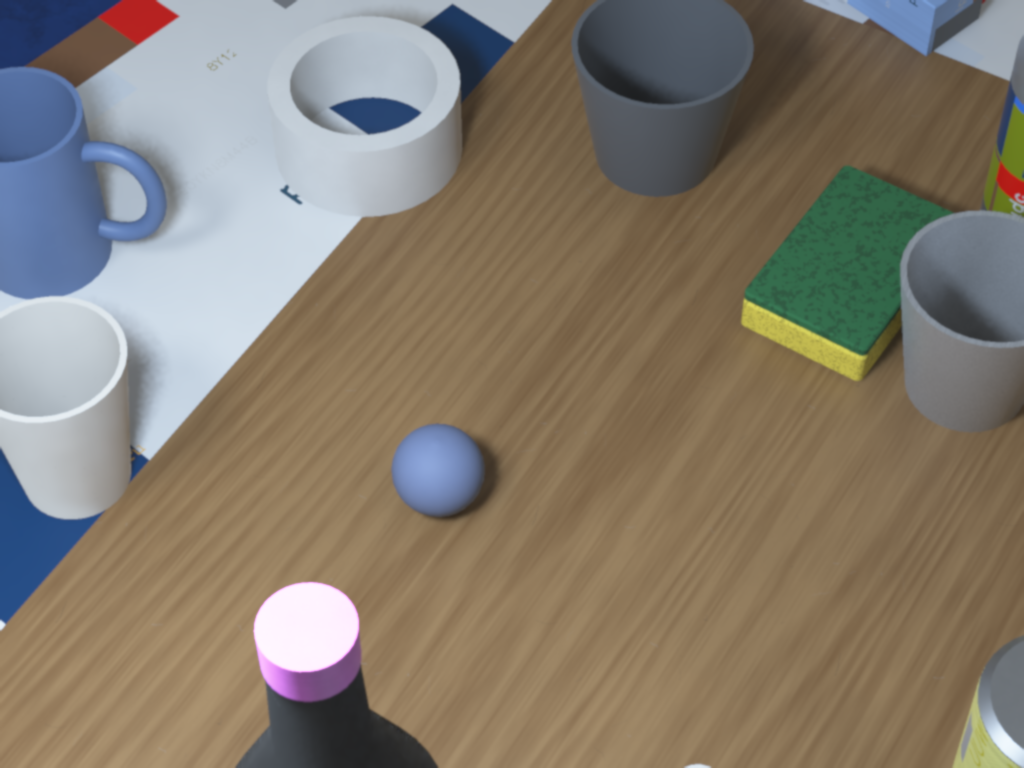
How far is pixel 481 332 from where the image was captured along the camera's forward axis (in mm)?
1105

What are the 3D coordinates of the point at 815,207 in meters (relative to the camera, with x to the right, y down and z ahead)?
(0.152, -0.089, 1.120)

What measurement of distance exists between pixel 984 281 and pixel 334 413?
31.8 cm

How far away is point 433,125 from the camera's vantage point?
44.37 inches

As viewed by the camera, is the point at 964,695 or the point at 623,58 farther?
the point at 623,58

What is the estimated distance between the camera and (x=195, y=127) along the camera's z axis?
1195mm

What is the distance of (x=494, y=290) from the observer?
1.122m

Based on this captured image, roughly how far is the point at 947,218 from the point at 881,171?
13.3cm

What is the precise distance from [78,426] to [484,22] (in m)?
0.390

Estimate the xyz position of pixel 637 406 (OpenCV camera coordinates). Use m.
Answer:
(0.060, 0.011, 1.076)

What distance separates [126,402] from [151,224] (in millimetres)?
133

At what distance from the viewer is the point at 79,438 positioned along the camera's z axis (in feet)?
3.218

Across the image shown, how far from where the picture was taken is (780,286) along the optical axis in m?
1.088

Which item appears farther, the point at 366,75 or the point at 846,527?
the point at 366,75

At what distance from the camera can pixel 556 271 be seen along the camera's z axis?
1130 millimetres

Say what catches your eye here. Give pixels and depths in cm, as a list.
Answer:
- sponge (840, 273): 109.3 cm

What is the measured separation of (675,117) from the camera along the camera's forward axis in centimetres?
109.8

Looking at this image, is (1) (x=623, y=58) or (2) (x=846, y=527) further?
(1) (x=623, y=58)
